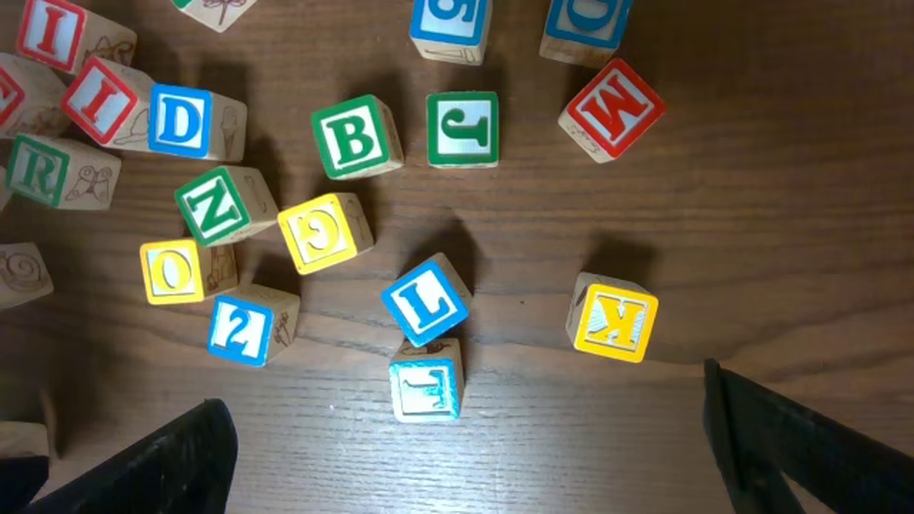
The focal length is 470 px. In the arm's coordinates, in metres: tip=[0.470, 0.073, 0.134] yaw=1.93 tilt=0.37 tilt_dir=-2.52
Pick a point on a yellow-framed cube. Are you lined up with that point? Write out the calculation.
Yellow-framed cube: pixel (189, 270)
Spot straight below the gripper: (481, 303)
Offset right in the image ~ -0.135 m
Offset up in the image ~ 0.018 m
Image right, in the arm's axes = (cos(yaw), sin(yaw)) = (cos(1.93), sin(1.93)) = (-0.352, 0.936)
Image up, in the arm's axes = (-sin(yaw), cos(yaw)) = (-0.936, -0.352)
Move = offset right * image right + offset up * image up = -0.135 * (-0.352, 0.936) + 0.018 * (-0.936, -0.352) = (0.031, -0.133) m
New position = tip + move = (0.470, 0.073) + (0.031, -0.133) = (0.501, -0.060) m
Length of the move = sqrt(0.031**2 + (-0.133)**2) = 0.137 m
Lined up (within 0.02 m)? 0.137 >= 0.02, so no
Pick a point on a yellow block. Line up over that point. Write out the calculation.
Yellow block: pixel (620, 309)
Spot straight below the gripper: (481, 303)
Offset right in the image ~ 0.062 m
Offset up in the image ~ 0.005 m
Image right, in the arm's axes = (cos(yaw), sin(yaw)) = (cos(1.93), sin(1.93)) = (-0.352, 0.936)
Image up, in the arm's axes = (-sin(yaw), cos(yaw)) = (-0.936, -0.352)
Move = offset right * image right + offset up * image up = 0.062 * (-0.352, 0.936) + 0.005 * (-0.936, -0.352) = (-0.027, 0.056) m
New position = tip + move = (0.470, 0.073) + (-0.027, 0.056) = (0.443, 0.129) m
Length of the move = sqrt((-0.027)**2 + 0.056**2) = 0.062 m
Lined up already (within 0.02 m)? 0.062 >= 0.02, so no
